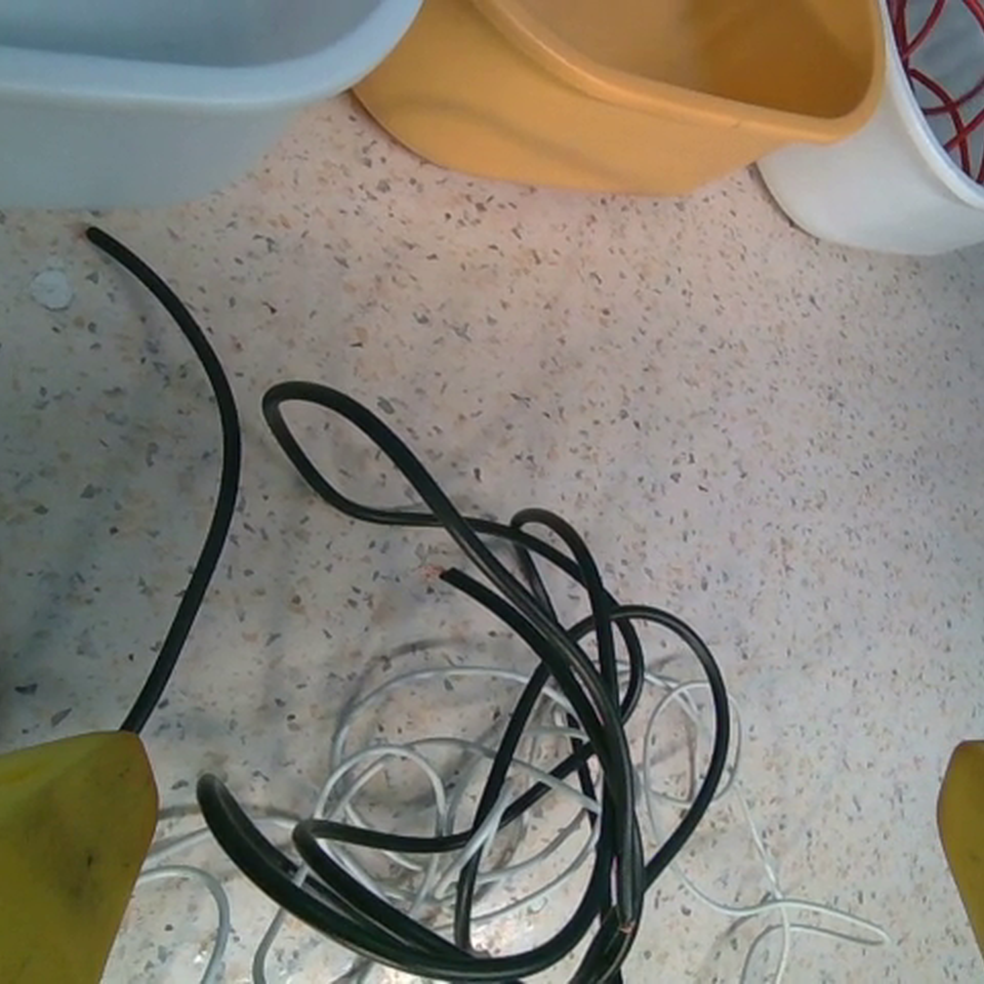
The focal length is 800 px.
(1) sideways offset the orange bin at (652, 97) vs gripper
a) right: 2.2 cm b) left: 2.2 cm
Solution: a)
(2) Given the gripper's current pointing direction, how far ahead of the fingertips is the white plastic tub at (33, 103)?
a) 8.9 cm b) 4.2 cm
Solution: b)
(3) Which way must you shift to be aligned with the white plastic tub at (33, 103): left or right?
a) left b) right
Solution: a)
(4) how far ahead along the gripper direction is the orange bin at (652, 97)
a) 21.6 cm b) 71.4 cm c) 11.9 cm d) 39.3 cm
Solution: c)
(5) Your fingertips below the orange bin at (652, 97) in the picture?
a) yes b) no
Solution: a)
